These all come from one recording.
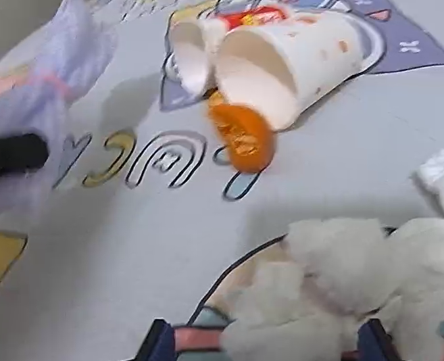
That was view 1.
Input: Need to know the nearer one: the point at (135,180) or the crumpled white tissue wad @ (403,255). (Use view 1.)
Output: The crumpled white tissue wad @ (403,255) is closer to the camera.
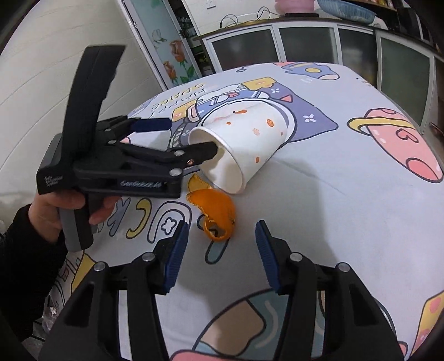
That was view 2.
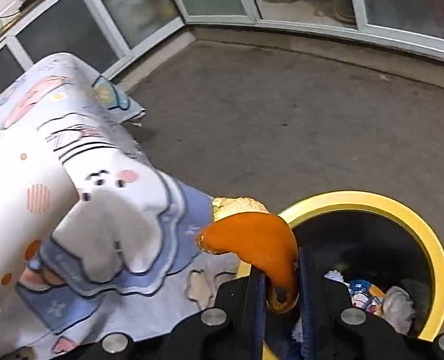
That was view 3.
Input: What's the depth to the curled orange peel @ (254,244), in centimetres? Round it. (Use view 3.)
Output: Approximately 13 centimeters.
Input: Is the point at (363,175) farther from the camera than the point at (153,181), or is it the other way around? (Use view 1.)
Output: The point at (153,181), I'd say.
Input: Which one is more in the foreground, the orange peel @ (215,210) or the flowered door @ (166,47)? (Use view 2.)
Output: The orange peel.
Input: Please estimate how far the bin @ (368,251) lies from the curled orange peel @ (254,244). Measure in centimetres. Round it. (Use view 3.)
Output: It's about 44 centimeters.
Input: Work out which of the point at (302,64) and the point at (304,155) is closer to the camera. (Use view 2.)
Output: Looks like the point at (304,155).
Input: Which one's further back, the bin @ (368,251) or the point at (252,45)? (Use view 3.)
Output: That would be the point at (252,45).
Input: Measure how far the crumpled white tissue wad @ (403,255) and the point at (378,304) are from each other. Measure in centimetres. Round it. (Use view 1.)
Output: My estimate is 2 centimeters.
